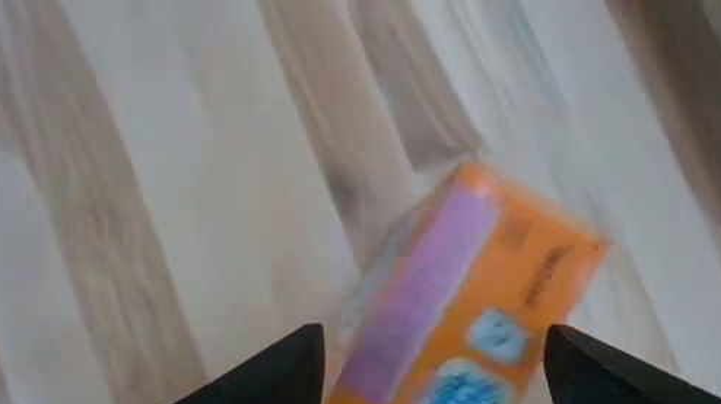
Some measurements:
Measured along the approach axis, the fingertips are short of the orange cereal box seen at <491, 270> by 1 centimetre.
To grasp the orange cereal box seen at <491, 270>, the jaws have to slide right.
